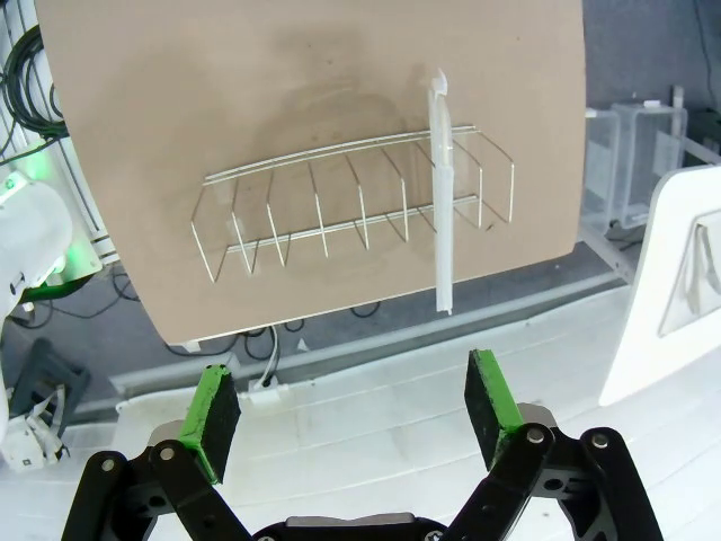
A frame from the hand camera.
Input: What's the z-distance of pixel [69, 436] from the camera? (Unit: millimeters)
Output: about 1703 mm
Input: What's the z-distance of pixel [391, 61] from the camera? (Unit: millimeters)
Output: about 372 mm
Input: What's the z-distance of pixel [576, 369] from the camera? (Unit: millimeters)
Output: about 1593 mm
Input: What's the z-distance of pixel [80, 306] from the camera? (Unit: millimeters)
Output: about 1452 mm
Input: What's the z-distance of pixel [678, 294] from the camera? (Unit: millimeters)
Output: about 690 mm
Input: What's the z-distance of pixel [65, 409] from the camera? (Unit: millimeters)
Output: about 1458 mm
